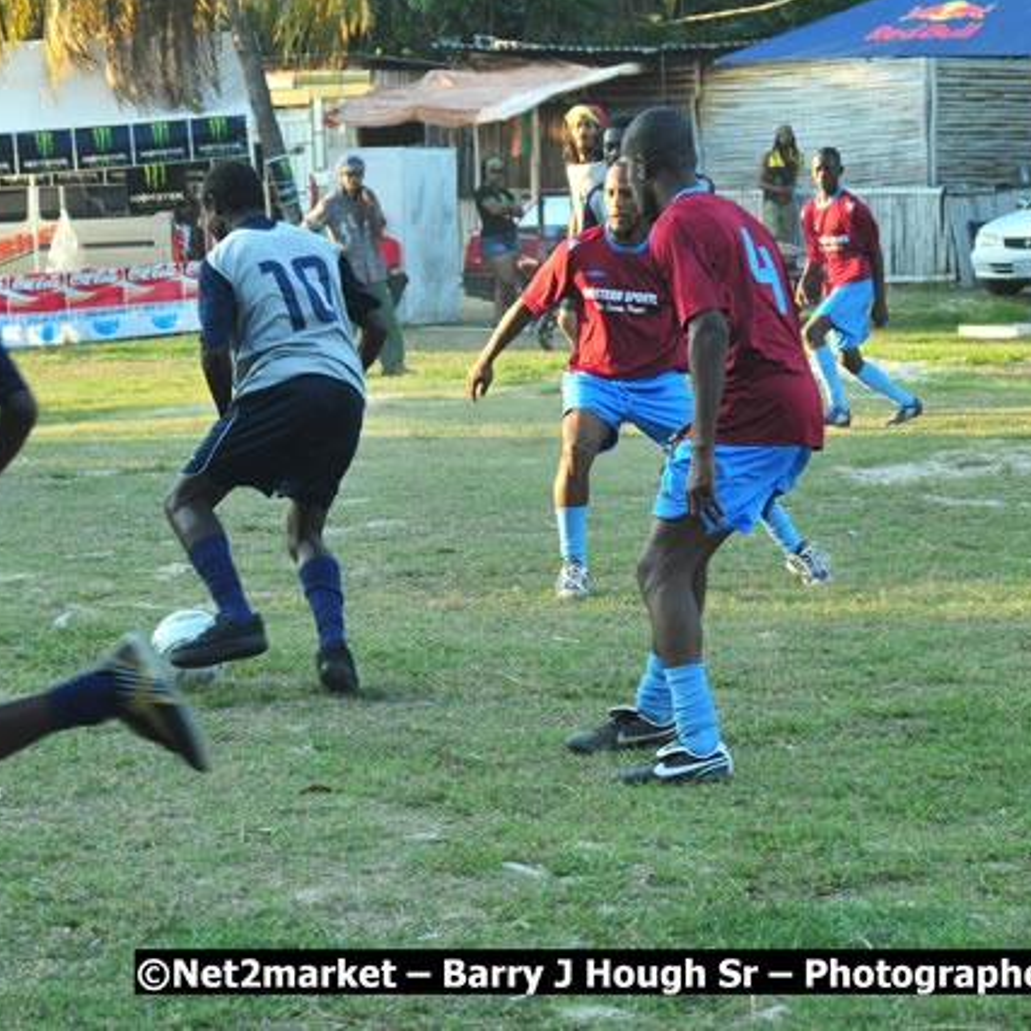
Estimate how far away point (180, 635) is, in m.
6.875
